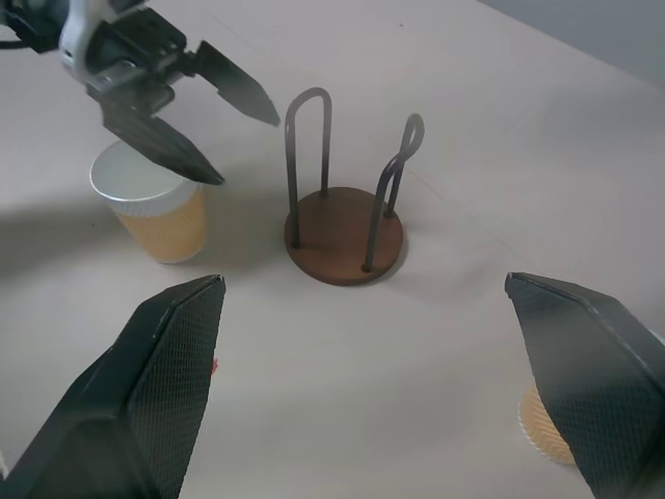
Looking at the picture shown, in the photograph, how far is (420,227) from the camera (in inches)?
14.63

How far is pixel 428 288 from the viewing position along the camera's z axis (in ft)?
1.10

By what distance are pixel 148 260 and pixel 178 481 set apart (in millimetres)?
297

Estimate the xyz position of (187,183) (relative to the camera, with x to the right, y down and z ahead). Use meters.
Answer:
(-0.093, -0.044, 0.274)

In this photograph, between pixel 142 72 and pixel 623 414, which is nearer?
pixel 623 414

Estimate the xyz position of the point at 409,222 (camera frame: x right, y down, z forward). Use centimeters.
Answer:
(7.5, -2.4, 37.3)

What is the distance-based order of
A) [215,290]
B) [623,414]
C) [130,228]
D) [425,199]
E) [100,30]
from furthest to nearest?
1. [425,199]
2. [130,228]
3. [100,30]
4. [215,290]
5. [623,414]

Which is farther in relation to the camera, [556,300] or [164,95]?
[164,95]

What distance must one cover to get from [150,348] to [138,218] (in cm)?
23.8

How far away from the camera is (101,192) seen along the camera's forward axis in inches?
10.32

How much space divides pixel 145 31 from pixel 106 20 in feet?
0.07

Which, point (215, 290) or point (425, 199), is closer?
point (215, 290)

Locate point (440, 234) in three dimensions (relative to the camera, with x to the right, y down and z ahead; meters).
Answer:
(0.101, -0.013, 0.368)

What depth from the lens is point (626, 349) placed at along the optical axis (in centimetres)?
6.4

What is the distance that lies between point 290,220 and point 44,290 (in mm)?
204

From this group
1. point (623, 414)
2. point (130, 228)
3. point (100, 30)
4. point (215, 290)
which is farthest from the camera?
point (130, 228)

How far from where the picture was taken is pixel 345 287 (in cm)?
33.2

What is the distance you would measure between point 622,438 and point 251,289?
0.934ft

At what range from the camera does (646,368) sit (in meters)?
0.06

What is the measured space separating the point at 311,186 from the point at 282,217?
0.05 metres

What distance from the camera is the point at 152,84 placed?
24.4 cm

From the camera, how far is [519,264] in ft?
1.16

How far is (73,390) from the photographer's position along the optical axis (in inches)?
2.38
